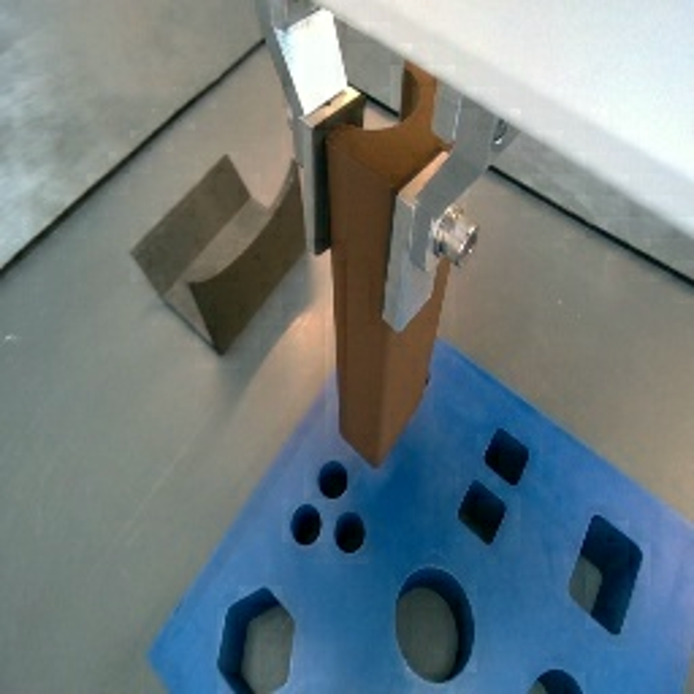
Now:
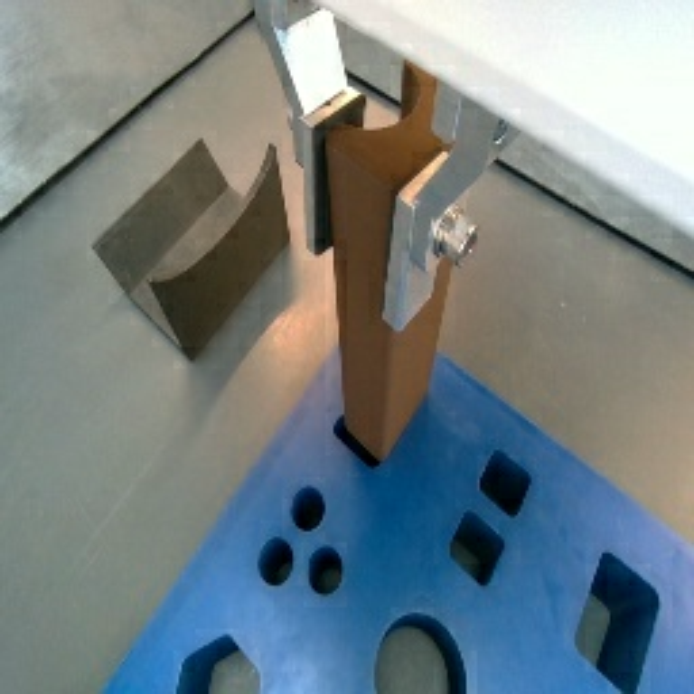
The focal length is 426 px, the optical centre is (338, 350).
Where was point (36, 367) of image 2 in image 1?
[79, 363]
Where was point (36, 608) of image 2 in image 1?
[89, 574]
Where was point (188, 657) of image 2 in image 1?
[232, 605]
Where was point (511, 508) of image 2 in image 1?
[512, 478]
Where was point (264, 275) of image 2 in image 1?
[285, 278]
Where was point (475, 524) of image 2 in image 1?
[481, 491]
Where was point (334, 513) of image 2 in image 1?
[357, 483]
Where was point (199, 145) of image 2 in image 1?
[223, 160]
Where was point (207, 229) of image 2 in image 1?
[232, 236]
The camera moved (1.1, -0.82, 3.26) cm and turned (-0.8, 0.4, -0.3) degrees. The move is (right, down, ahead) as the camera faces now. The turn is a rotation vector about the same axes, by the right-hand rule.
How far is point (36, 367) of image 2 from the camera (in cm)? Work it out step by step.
Match in image 1: (79, 363)
Lens distortion: small
With the camera's turn undone = (79, 363) rotated by (0.8, -0.4, 0.3) degrees = (75, 356)
Parallax in x = 75 - 36 = 39 px
Pixels from centre = 75 - 338 = -263 px
Depth = (focal length × move right - pixels from centre × move ahead) / parallax = (426 × 1.1 - (-263) × 3.26) / 39 = (468.6 - (-857.38)) / 39 = 1325.98 / 39 = 34.0 cm
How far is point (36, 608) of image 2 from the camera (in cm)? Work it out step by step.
Match in image 1: (89, 574)
Lens distortion: small, but non-square pixels can throw off triangulation
Depth by eye ≈ 26.4 cm
